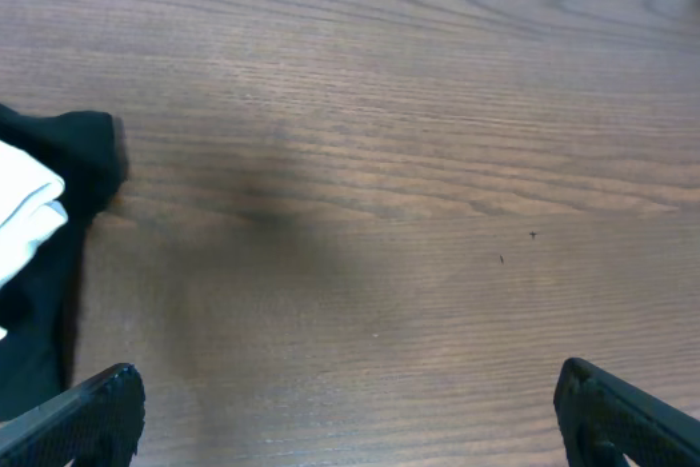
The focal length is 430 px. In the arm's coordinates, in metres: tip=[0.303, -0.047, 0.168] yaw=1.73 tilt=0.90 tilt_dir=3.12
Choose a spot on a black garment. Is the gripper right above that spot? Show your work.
Black garment: pixel (12, 378)
Going straight down, the gripper lands at: (270, 408)
Error right in the picture ≈ -0.124 m
Error up in the picture ≈ 0.009 m
Picture right, in the arm's axes = (cos(yaw), sin(yaw)) = (cos(1.73), sin(1.73)) = (-0.159, 0.987)
Picture up, in the arm's axes = (-sin(yaw), cos(yaw)) = (-0.987, -0.159)
Move = error right × picture right + error up × picture up = -0.124 × (-0.159, 0.987) + 0.009 × (-0.987, -0.159) = (0.011, -0.124) m
Target = tip + move = (0.303, -0.047) + (0.011, -0.124) = (0.314, -0.171) m
Length of the move = √(0.011² + (-0.124)²) = 0.124 m
Lined up (within 0.02 m)? 0.124 ≥ 0.02, so no
